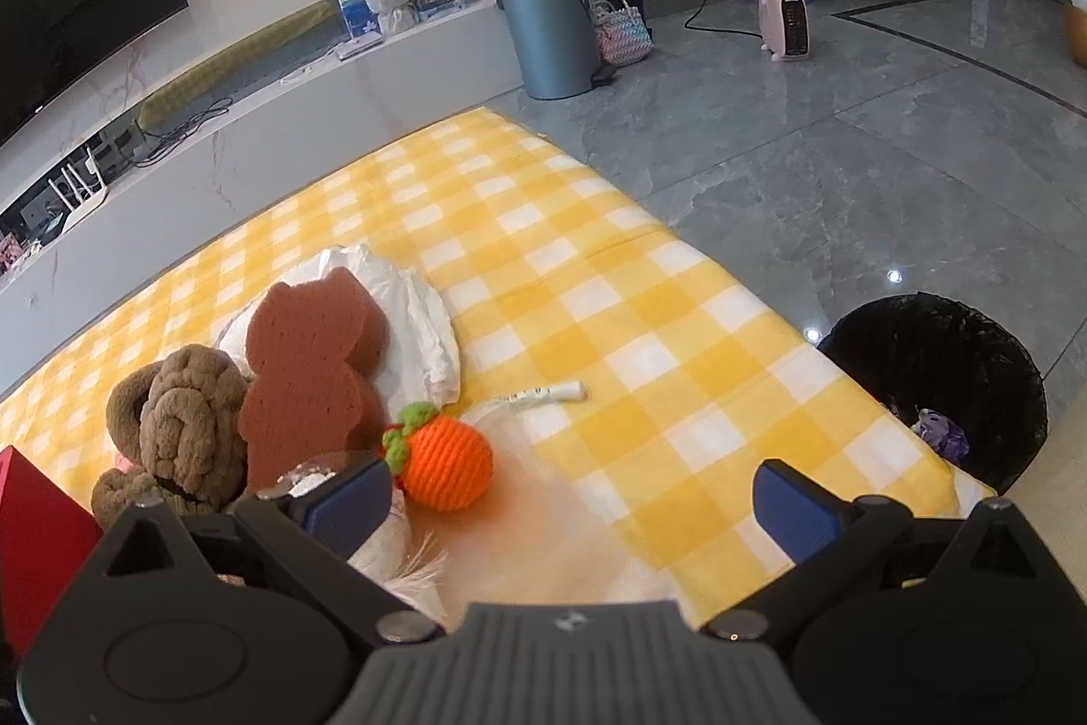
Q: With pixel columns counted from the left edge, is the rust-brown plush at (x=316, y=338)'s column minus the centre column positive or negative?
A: Negative.
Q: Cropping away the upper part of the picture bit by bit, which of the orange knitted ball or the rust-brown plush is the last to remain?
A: The orange knitted ball.
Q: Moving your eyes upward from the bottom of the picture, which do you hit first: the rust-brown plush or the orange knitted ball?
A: The orange knitted ball.
